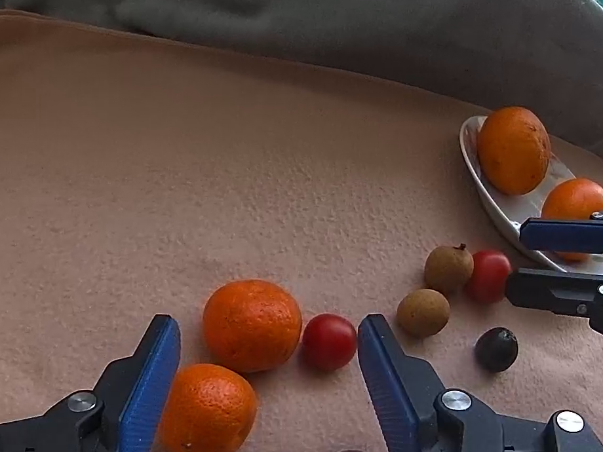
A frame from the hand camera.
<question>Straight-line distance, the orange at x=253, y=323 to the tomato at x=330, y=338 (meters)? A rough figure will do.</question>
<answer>0.04 m</answer>
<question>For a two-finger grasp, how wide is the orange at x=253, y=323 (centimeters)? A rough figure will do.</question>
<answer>4 cm</answer>
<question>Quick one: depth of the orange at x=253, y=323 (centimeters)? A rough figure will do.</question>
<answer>15 cm</answer>
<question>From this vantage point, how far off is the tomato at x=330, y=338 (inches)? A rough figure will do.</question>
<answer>7 in</answer>
